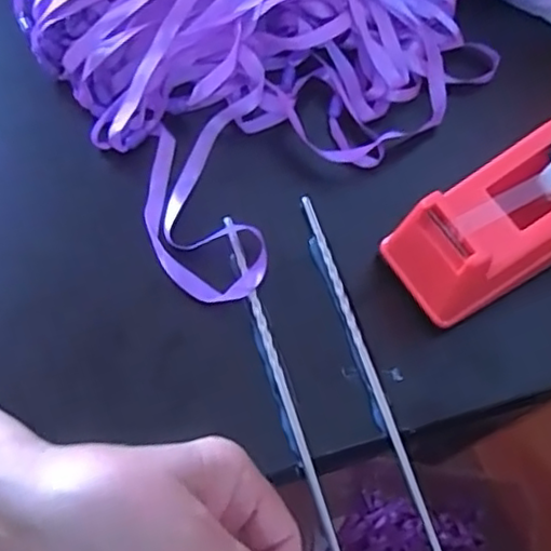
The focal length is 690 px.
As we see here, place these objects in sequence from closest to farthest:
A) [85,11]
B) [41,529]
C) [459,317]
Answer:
[41,529] → [459,317] → [85,11]

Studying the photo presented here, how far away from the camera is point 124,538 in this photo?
0.796 feet

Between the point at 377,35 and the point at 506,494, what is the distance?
2.788 ft

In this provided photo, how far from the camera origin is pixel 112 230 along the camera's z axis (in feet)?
1.345

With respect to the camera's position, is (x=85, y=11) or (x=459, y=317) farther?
(x=85, y=11)

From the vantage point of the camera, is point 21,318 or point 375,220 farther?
point 375,220

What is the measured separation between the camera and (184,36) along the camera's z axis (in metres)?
0.426

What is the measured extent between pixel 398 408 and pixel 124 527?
0.578 ft

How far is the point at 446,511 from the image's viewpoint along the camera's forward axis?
3.615 feet

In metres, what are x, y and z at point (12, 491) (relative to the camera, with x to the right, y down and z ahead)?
(-0.097, 0.080, 0.250)

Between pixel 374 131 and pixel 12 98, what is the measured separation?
0.235 metres

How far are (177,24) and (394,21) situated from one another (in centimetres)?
14.0

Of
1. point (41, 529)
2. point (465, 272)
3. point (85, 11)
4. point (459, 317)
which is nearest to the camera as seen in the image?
point (41, 529)

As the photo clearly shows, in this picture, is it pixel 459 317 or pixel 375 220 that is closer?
pixel 459 317

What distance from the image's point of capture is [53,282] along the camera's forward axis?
397 millimetres

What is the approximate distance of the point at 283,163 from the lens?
0.449 meters

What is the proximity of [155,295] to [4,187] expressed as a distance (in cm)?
12.0

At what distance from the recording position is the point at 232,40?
1.422 ft

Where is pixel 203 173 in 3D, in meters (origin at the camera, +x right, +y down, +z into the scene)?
(-0.045, -0.064, 0.431)

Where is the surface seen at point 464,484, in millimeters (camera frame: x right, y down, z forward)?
(297, 331, 1116)

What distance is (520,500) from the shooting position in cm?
106.9

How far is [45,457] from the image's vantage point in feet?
0.860

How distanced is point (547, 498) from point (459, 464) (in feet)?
0.508
